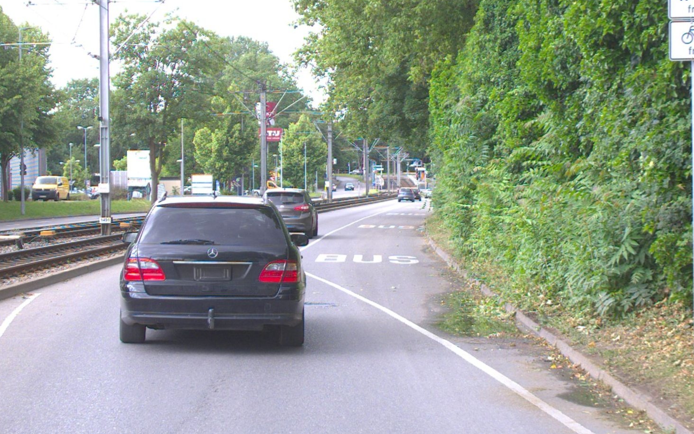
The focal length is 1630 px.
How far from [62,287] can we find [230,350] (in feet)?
28.3

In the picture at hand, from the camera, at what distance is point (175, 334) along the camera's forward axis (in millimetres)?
14624

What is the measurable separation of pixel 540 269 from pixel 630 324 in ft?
16.2

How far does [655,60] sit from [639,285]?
2329mm

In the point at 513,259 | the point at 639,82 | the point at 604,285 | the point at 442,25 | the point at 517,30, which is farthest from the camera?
the point at 442,25

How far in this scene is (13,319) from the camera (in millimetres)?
18071

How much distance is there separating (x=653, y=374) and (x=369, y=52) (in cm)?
2219

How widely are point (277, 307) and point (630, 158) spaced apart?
4313mm

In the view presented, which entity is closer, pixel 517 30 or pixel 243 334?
pixel 243 334

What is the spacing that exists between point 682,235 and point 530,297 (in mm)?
5504

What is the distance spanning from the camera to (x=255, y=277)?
1410 centimetres

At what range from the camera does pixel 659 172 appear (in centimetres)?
1391

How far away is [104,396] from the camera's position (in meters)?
11.8

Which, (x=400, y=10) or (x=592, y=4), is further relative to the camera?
(x=400, y=10)

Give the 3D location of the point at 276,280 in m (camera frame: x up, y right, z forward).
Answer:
(-0.56, -0.63, 14.46)

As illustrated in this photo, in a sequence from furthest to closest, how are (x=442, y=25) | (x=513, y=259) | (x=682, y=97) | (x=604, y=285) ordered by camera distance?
(x=442, y=25)
(x=513, y=259)
(x=604, y=285)
(x=682, y=97)

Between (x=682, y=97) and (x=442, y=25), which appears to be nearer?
(x=682, y=97)

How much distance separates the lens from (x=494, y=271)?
25.8 metres

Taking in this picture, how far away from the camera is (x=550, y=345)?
52.9ft

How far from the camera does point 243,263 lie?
14.3 meters

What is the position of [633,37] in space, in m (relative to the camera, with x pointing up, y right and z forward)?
(1.59, 2.56, 14.60)

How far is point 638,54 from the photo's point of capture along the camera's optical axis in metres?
15.1

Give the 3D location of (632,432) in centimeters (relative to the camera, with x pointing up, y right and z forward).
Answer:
(-137, 183, 1049)
